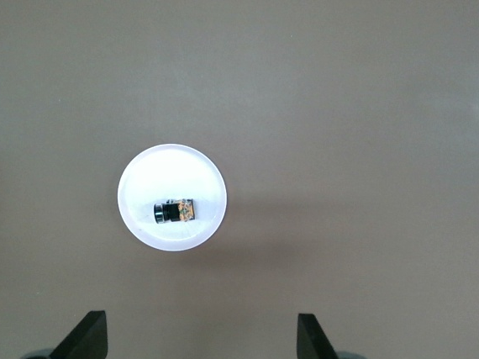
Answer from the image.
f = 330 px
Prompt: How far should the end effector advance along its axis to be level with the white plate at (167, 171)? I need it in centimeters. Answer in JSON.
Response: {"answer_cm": 41.0}

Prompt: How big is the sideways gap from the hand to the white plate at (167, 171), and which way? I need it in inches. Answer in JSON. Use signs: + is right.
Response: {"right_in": -3.4}

